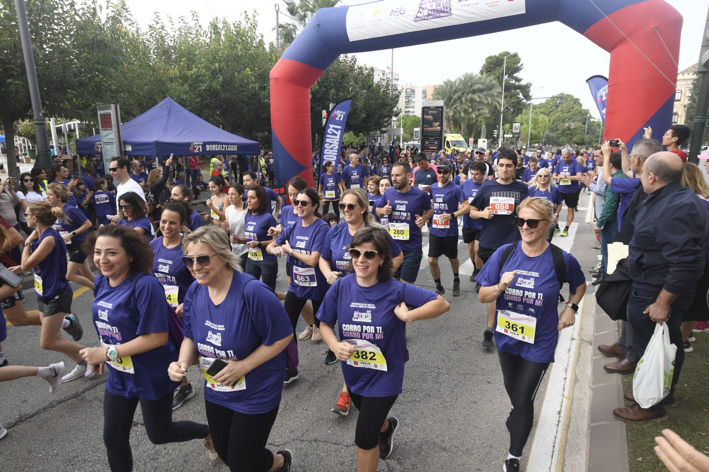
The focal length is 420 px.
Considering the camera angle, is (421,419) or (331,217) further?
(331,217)

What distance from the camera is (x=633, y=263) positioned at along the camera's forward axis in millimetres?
3223

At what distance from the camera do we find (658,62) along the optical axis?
26.6 ft

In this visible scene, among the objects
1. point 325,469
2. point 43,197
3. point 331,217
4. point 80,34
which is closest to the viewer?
point 325,469

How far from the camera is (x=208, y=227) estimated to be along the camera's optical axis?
257 centimetres

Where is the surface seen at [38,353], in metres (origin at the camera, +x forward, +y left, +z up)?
(4.76, 3.55, -1.32)

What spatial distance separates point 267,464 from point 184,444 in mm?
1170

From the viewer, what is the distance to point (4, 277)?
363 centimetres

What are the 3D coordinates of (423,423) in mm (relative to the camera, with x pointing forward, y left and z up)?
(3445, -561, -1526)

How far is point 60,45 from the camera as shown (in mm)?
11734

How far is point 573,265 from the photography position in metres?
2.85

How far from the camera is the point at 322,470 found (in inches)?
116

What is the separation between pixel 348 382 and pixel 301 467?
2.84 ft

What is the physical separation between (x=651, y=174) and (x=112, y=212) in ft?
27.8

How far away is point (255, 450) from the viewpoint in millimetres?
2379

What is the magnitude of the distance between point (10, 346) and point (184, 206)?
2.95 m

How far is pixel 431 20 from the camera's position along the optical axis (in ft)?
31.9

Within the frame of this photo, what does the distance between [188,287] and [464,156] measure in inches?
770

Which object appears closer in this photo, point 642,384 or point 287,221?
point 642,384

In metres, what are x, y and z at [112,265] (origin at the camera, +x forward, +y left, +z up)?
(2.57, 1.47, -0.18)

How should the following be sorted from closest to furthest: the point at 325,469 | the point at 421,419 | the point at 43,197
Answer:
1. the point at 325,469
2. the point at 421,419
3. the point at 43,197

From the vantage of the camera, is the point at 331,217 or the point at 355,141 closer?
the point at 331,217

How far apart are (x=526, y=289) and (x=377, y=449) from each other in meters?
1.39
